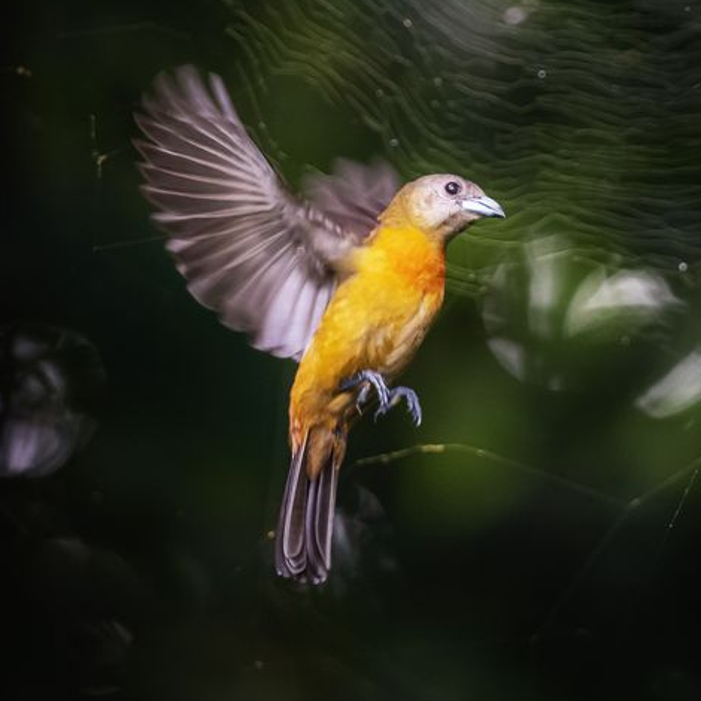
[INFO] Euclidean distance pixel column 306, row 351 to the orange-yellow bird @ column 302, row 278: 26 mm.
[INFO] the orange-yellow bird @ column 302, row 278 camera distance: 786 mm.
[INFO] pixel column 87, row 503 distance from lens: 810 mm.
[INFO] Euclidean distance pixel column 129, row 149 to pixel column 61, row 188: 27 mm.
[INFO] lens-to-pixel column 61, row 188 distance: 803 mm.
